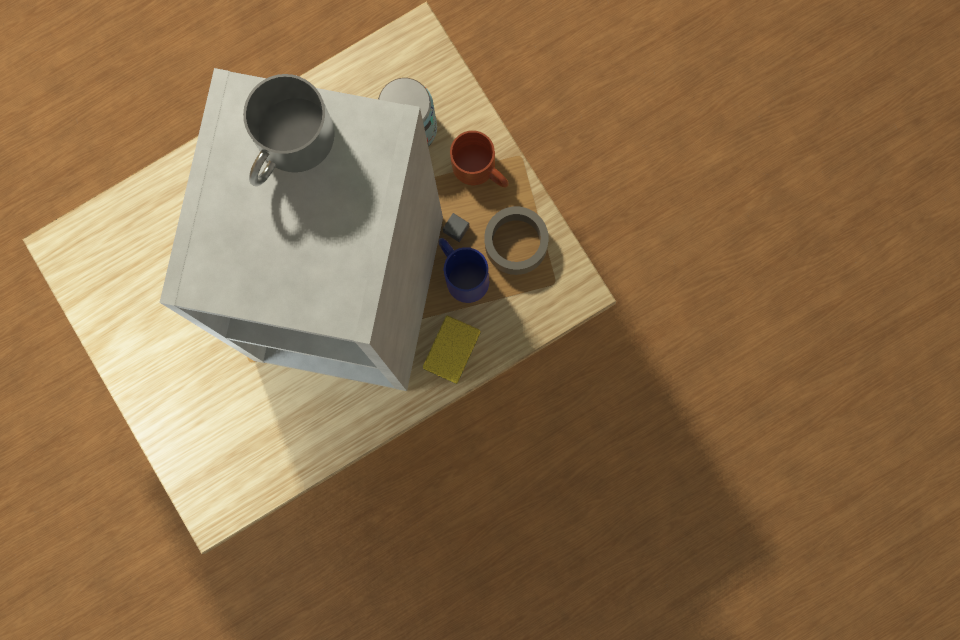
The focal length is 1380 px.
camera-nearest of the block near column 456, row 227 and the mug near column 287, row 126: The mug
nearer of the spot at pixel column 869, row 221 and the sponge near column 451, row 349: The sponge near column 451, row 349
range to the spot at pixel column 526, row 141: 288 centimetres
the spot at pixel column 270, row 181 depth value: 160 centimetres
